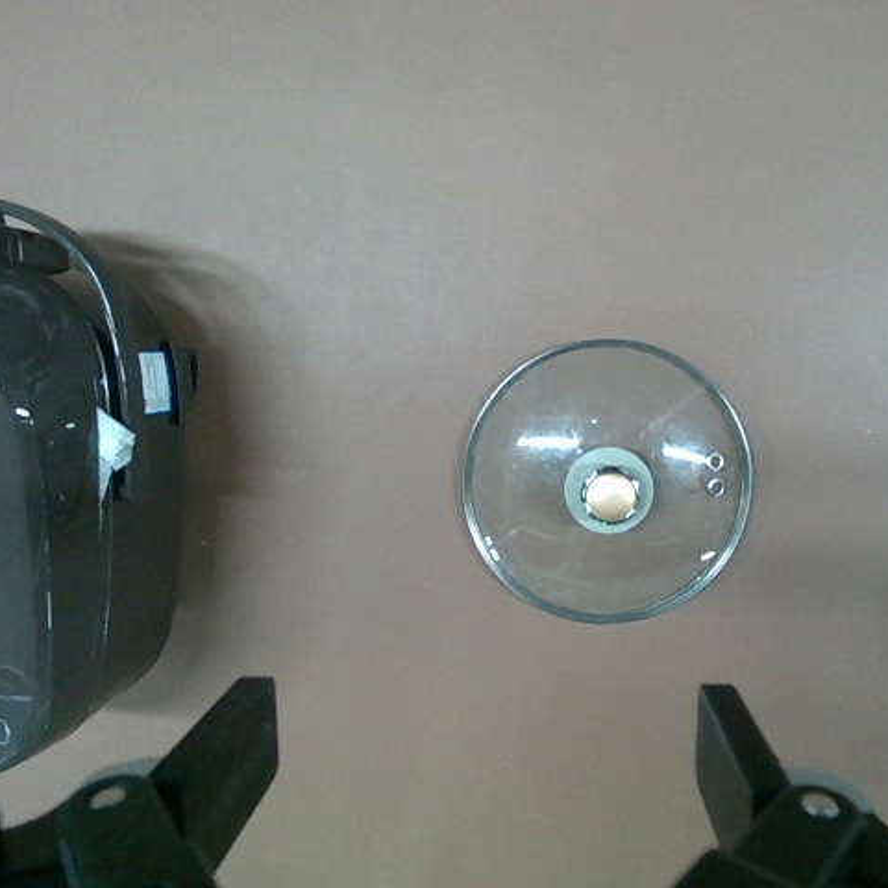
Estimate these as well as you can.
the lid at 607,480 ahead of fingertips along the gripper's pointing direction:
38.2cm
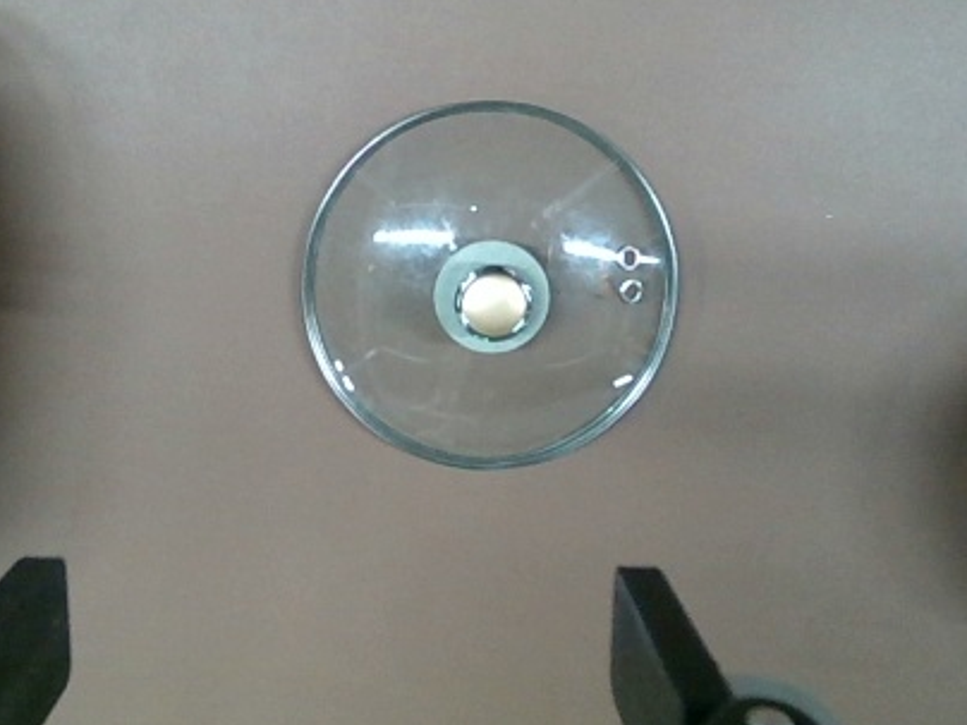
the lid at 491,278 ahead of fingertips along the gripper's pointing direction:
38.3cm
